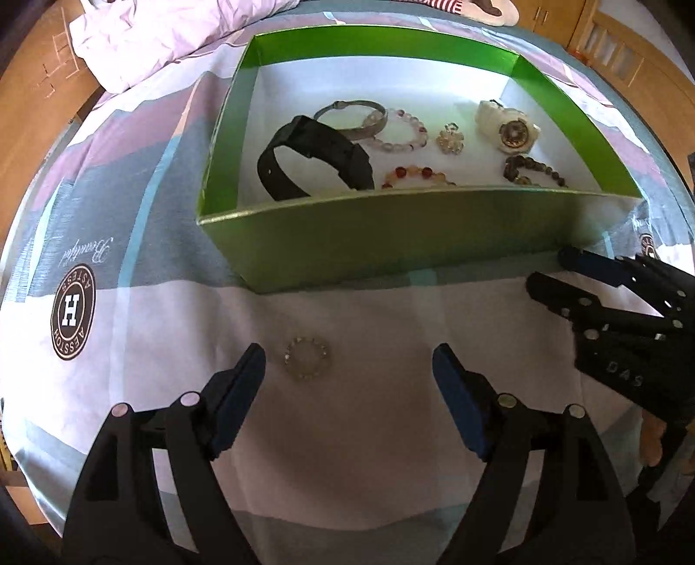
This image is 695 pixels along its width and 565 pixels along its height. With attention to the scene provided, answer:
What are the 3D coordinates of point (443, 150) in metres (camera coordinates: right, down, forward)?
(0.075, -0.099, 0.184)

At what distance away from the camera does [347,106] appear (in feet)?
0.661

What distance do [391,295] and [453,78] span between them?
9.53 inches

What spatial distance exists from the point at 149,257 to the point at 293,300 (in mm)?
109

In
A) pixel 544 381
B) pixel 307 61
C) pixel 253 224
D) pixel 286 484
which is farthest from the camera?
pixel 307 61

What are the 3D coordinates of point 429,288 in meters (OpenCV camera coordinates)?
(0.045, 0.006, 0.141)

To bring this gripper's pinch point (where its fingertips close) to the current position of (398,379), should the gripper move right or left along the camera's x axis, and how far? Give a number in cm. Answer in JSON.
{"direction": "right", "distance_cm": 2.5}

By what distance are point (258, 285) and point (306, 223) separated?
0.056 meters

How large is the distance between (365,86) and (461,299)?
0.215 metres

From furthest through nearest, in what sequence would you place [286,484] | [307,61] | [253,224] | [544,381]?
[307,61] > [544,381] > [286,484] > [253,224]

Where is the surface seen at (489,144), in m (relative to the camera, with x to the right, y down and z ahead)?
(0.126, -0.118, 0.192)

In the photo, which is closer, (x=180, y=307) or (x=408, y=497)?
(x=408, y=497)

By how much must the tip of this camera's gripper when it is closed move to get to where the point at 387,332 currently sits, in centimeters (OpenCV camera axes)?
(2.0, -0.7, 0.2)

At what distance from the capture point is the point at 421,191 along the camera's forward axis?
0.259 ft

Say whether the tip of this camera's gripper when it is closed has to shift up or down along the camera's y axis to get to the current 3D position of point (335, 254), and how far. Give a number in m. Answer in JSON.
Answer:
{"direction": "up", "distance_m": 0.044}

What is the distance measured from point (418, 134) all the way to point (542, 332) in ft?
0.565

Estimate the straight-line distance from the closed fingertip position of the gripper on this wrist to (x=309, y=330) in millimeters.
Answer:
20

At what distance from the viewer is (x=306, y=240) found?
3.75 inches

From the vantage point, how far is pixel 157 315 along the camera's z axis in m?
0.130

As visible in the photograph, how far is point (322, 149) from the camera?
0.326ft

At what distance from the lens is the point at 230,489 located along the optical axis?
0.096 metres

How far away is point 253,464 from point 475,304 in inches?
5.78

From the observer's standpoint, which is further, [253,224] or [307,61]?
[307,61]

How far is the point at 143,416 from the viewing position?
0.199ft

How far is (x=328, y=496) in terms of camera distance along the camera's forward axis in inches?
3.88

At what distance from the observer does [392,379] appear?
12.3 centimetres
